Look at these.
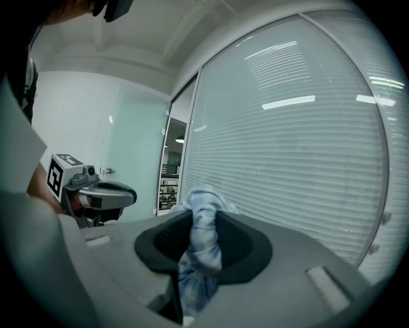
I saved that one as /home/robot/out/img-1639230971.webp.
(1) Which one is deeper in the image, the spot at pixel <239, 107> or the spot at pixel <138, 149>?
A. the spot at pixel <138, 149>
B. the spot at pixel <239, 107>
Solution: A.
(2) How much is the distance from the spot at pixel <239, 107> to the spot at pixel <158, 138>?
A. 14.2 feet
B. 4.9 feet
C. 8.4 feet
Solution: B.
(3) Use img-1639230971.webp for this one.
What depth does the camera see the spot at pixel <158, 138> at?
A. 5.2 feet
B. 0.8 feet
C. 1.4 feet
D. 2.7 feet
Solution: A.
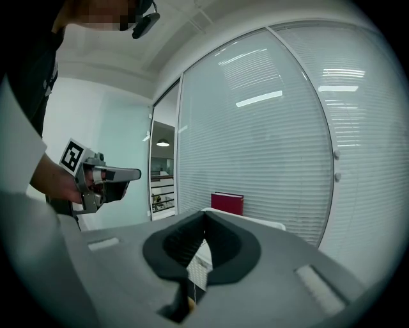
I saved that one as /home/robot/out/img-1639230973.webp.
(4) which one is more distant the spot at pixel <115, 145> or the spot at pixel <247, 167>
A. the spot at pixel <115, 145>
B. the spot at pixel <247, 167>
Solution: A.
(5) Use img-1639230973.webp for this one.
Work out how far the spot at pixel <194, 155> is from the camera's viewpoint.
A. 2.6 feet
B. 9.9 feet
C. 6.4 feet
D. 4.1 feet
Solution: A.
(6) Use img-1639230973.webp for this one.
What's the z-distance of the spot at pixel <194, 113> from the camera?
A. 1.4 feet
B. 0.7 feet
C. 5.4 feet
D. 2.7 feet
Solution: D.
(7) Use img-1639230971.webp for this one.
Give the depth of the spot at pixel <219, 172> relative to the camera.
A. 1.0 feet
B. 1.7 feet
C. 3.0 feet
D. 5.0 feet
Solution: B.
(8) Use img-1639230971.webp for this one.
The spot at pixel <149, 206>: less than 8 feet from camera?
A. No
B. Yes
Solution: B.
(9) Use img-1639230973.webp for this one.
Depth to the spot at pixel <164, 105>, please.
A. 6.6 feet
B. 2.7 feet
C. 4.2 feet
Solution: A.
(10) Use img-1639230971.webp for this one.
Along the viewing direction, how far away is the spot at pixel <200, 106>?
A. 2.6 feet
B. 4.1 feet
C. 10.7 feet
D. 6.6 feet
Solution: A.
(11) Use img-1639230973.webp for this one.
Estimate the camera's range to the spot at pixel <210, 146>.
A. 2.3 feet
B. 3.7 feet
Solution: A.
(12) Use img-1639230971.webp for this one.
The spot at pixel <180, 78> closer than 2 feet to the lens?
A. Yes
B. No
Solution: B.
